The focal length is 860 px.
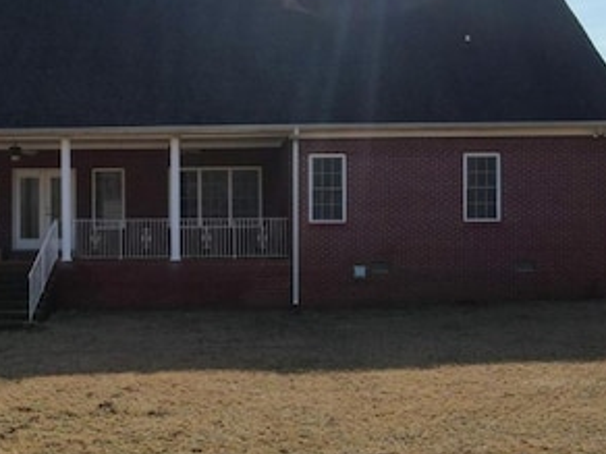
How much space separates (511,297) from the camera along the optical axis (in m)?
18.0

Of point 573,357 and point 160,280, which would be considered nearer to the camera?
point 573,357

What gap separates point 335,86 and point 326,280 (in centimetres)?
414

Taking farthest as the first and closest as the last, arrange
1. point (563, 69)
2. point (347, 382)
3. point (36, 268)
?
point (563, 69), point (36, 268), point (347, 382)

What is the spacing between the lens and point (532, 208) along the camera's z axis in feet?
59.5

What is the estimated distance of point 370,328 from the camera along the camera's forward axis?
14.9 m

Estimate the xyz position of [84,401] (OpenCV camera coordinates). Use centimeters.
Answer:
(-245, 196, 931)

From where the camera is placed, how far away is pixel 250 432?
26.4ft

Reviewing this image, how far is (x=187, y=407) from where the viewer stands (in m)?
9.02

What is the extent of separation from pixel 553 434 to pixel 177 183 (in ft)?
34.4

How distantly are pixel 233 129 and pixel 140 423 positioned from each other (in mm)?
9626

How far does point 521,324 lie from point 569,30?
827 cm

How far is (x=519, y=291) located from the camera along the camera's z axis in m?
18.0

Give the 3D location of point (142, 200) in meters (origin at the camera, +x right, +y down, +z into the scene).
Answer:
(-3.67, -0.62, 19.31)

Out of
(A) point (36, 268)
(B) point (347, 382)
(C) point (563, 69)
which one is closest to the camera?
(B) point (347, 382)

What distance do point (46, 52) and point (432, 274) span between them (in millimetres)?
9673

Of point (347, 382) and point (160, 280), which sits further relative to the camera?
point (160, 280)

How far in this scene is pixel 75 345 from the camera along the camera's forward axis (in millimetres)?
13026

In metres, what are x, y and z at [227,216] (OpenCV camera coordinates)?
(-1.73, -0.24, 19.38)

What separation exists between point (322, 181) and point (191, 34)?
492 cm

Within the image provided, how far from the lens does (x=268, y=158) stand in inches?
766

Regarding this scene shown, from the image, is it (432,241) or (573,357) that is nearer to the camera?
(573,357)

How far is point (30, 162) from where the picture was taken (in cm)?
1899
